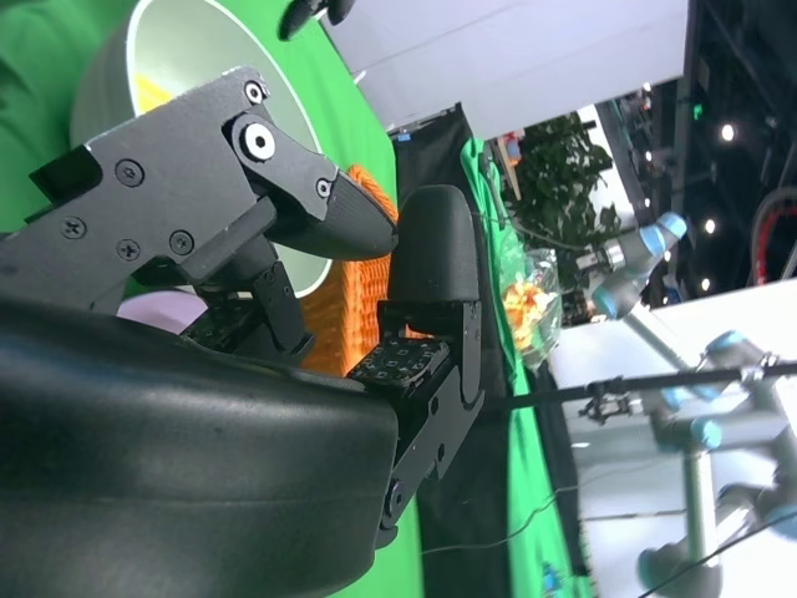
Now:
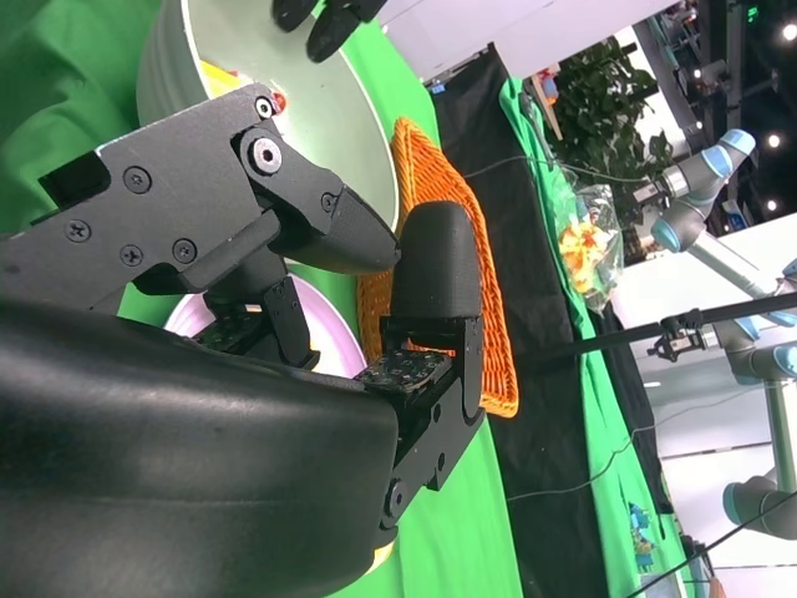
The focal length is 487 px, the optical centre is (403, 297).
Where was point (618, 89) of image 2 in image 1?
[576, 160]
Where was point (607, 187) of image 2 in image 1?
[552, 252]
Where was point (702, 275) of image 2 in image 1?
[635, 344]
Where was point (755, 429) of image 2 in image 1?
[671, 497]
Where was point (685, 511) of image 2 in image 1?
[602, 574]
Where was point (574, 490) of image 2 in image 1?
[491, 546]
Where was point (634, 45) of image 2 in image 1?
[594, 123]
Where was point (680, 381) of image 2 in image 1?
[606, 444]
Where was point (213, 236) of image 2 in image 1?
moved
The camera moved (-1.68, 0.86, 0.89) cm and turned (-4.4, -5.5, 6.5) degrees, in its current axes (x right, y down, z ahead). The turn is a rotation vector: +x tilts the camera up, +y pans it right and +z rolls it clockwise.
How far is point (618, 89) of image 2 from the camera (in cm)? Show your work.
Same point in image 1: (576, 160)
Lens distortion: small
Without the rotation = (576, 160) rotated by (4.4, 5.5, -6.5) degrees = (616, 89)
Shift in x = 616 - 618 = -2 px, too small to triangulate
Depth: about 388.7 cm
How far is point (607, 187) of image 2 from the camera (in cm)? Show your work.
Same point in image 1: (552, 252)
Lens distortion: small
Without the rotation = (552, 252) rotated by (4.4, 5.5, -6.5) degrees = (598, 192)
Shift in x = 598 - 607 = -9 px, too small to triangulate
Depth: about 100.0 cm
